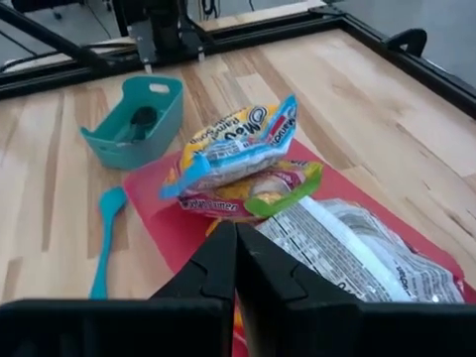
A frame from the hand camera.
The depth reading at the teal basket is 506 mm.
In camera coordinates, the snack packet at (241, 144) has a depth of 282 mm.
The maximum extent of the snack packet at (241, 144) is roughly 138 mm.
